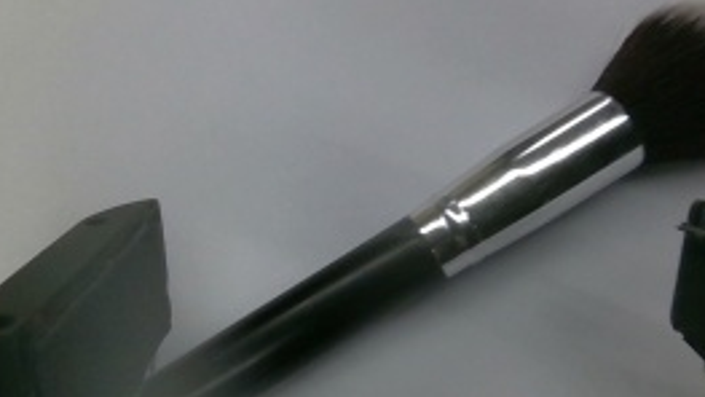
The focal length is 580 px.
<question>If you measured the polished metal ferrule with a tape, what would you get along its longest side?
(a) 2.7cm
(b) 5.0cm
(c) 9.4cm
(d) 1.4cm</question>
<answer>(b) 5.0cm</answer>
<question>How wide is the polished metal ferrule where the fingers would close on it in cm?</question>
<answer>1.9cm</answer>
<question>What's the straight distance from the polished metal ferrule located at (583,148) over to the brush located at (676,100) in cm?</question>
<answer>2.2cm</answer>
